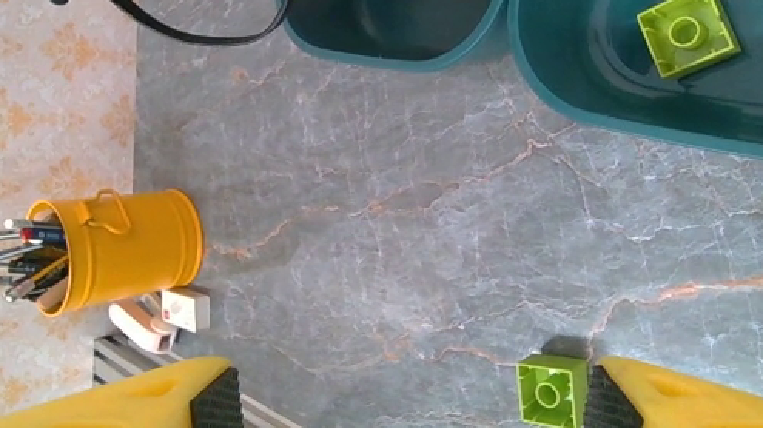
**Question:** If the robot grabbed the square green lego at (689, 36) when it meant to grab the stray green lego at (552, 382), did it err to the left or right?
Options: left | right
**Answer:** right

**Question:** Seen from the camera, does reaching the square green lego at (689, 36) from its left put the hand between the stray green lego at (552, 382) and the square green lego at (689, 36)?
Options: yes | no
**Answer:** yes

